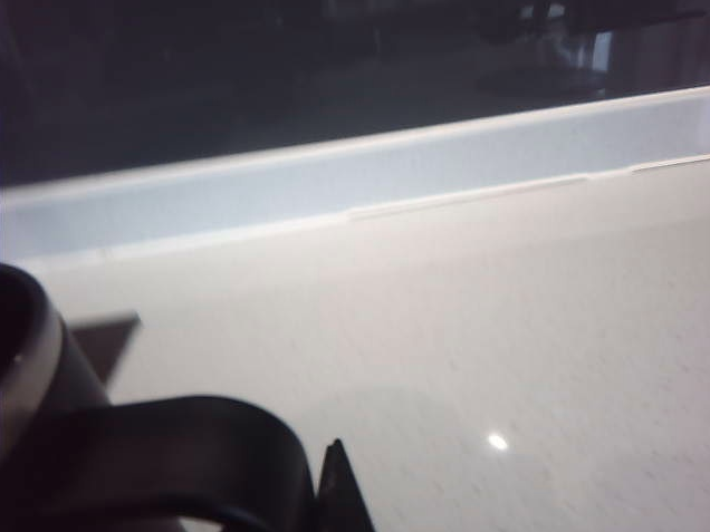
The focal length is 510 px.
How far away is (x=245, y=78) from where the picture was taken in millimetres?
375

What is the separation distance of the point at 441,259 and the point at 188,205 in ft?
0.663

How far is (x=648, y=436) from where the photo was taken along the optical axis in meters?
0.187

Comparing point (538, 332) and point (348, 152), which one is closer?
point (538, 332)

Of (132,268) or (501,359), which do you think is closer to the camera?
(501,359)

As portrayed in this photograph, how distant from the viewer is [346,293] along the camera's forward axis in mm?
306

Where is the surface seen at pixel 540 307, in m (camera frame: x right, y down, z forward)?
(0.098, 0.022, 0.267)

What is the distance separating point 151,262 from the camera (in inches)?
15.14

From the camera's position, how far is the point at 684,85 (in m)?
0.399

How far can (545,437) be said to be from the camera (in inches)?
7.62

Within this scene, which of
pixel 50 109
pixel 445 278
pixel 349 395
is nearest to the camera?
pixel 349 395

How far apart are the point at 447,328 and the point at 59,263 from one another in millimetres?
317

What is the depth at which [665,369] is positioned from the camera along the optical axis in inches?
8.48

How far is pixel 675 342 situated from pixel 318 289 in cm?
19.0

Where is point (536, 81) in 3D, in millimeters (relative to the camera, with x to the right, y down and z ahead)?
(140, -142, 391)

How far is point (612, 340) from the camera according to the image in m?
0.236

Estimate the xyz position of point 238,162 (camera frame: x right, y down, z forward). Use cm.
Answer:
(-9.0, -8.0, 39.2)

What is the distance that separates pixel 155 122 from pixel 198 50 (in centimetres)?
6.3

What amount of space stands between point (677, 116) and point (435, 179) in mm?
192

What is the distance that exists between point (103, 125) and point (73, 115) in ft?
0.070

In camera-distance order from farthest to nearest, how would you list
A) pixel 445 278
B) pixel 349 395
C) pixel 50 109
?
pixel 50 109
pixel 445 278
pixel 349 395

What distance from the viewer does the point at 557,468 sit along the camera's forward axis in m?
0.181

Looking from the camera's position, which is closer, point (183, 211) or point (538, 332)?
point (538, 332)
